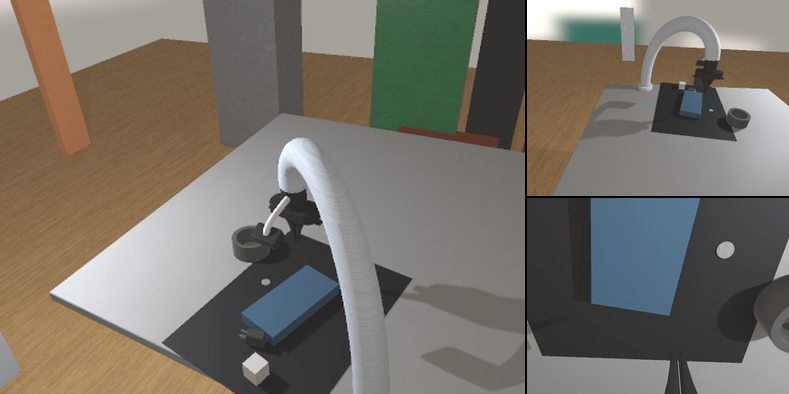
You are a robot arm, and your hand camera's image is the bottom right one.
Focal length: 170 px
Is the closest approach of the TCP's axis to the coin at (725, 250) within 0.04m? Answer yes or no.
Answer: No
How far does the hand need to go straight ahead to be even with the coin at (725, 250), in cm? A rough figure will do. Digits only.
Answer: 11
